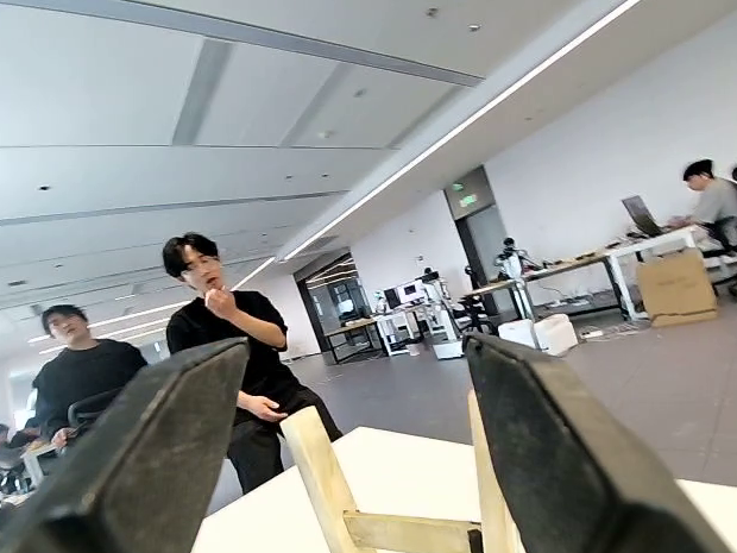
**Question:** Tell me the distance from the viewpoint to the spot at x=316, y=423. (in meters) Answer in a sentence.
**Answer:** Along the camera's viewing axis, the spot at x=316, y=423 is 0.305 meters out.

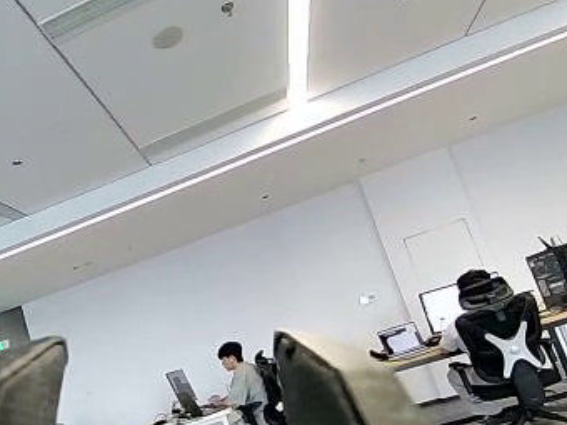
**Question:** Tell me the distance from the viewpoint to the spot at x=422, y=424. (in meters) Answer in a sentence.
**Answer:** Along the camera's viewing axis, the spot at x=422, y=424 is 0.067 meters out.

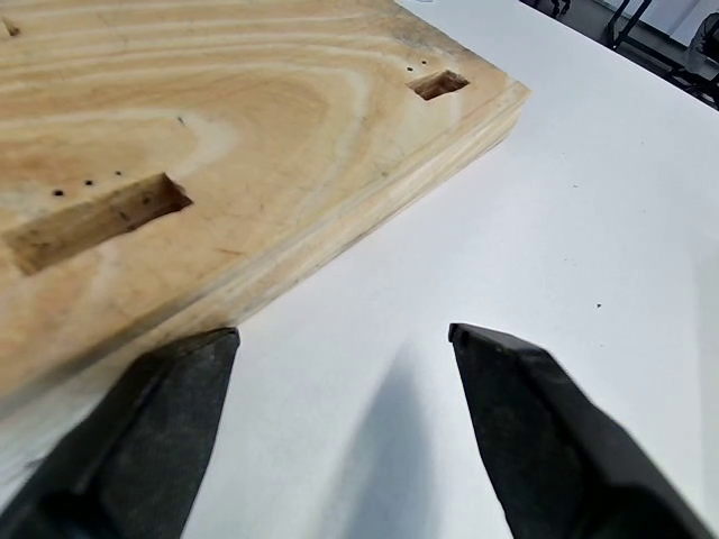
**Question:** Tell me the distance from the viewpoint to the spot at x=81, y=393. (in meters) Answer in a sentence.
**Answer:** Along the camera's viewing axis, the spot at x=81, y=393 is 0.077 meters out.

